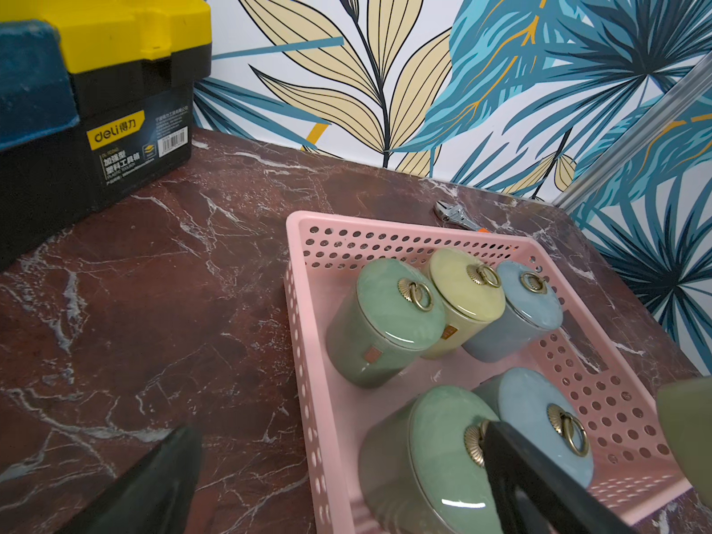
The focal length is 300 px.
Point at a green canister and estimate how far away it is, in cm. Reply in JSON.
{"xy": [388, 321], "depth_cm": 22.0}
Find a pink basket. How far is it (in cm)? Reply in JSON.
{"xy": [637, 481], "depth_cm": 26.7}
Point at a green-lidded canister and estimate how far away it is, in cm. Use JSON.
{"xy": [424, 483], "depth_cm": 16.8}
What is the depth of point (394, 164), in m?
0.578
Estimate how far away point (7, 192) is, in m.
0.200
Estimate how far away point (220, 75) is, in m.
0.402
